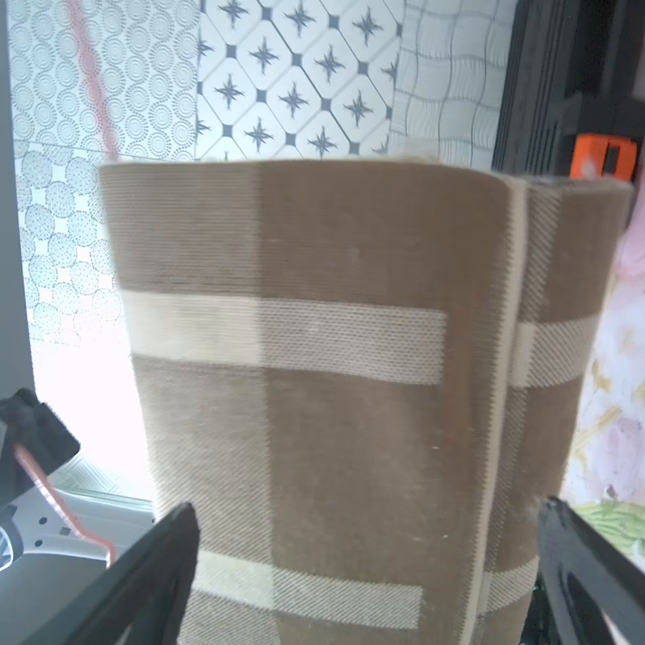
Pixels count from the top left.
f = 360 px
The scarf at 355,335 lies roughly 2.8 in from the fingertips.
